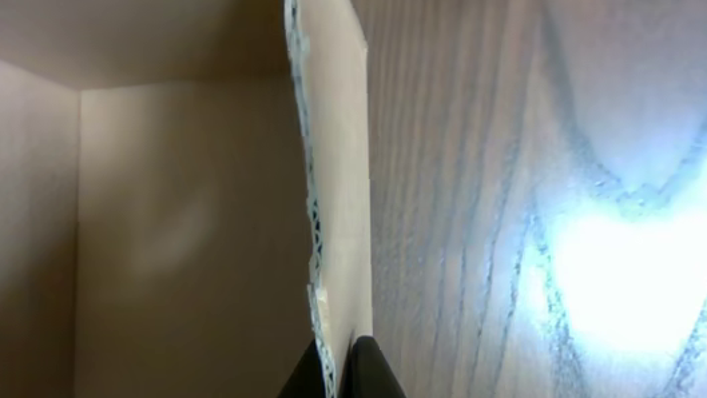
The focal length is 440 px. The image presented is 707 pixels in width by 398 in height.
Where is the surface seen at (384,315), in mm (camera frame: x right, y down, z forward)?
(13, 50, 185)

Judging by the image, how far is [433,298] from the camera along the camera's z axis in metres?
0.182

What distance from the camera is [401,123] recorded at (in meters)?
0.185

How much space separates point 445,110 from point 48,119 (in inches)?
5.98

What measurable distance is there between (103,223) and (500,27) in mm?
179

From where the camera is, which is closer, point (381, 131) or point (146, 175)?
point (146, 175)

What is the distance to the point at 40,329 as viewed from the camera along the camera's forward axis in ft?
0.502

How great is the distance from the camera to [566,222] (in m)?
0.177

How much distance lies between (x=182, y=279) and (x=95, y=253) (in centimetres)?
3.8

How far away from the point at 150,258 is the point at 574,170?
17.2 centimetres

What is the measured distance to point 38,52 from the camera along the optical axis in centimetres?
13.2

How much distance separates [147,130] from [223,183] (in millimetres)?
36

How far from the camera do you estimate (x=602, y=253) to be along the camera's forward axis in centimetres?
17.6

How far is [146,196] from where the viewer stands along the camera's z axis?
16.6 cm

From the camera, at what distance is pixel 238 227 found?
0.162 m

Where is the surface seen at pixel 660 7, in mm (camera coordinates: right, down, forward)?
(121, -76, 175)

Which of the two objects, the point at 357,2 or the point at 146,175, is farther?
the point at 357,2

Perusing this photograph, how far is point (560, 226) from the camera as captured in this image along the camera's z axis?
17.7 centimetres

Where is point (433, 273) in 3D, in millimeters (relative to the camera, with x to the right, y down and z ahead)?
(33, 31, 182)

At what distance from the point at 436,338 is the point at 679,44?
0.152 m
